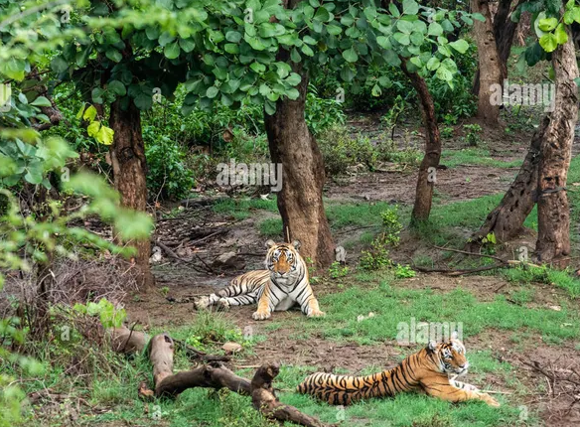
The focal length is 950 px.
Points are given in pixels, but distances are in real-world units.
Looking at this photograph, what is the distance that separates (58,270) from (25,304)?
484 mm

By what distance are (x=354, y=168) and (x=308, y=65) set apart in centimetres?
604

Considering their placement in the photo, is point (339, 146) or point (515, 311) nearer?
point (515, 311)

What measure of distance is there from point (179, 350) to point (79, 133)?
5850mm

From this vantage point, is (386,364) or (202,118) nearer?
(386,364)

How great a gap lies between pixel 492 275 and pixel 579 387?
3.63m

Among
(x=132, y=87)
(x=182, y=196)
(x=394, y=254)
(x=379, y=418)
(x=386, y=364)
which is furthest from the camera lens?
(x=182, y=196)

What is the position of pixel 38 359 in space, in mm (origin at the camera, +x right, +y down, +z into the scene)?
(-2066, 1203, 7705)

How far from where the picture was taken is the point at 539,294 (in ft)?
34.3

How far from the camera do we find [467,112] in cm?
1983

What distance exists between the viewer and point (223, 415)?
703 cm

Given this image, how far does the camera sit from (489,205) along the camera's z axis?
1390 cm

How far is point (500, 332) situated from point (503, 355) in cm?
64

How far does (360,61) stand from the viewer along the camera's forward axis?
11.2m

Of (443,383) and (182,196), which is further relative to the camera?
(182,196)

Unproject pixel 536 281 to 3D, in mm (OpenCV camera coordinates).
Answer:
(2799, 772, 10889)

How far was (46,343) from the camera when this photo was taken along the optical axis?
783cm

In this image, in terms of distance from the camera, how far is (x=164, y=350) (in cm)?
778

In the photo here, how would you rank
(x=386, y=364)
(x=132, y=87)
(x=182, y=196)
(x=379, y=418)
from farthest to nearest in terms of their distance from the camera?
(x=182, y=196)
(x=132, y=87)
(x=386, y=364)
(x=379, y=418)

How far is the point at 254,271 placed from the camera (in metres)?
11.5

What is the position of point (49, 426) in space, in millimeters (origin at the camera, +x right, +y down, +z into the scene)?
(-1718, 1521, 6706)

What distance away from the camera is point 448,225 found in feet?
43.2

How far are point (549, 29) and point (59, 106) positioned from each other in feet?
23.9
